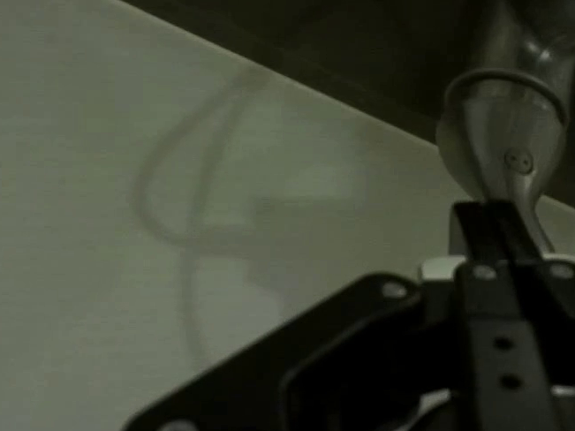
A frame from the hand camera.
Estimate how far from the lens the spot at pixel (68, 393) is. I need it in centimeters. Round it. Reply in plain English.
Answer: Measured from the camera, the spot at pixel (68, 393) is 30 cm away.
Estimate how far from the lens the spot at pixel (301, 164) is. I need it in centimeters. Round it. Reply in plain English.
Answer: Measured from the camera, the spot at pixel (301, 164) is 34 cm away.
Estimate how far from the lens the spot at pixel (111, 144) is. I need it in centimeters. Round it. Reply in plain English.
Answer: Measured from the camera, the spot at pixel (111, 144) is 34 cm away.
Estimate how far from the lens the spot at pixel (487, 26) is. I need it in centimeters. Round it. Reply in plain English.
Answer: Measured from the camera, the spot at pixel (487, 26) is 25 cm away.
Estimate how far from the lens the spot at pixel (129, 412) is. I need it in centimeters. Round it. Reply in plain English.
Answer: Measured from the camera, the spot at pixel (129, 412) is 30 cm away.
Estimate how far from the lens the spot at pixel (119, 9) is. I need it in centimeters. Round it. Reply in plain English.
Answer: Measured from the camera, the spot at pixel (119, 9) is 36 cm away.
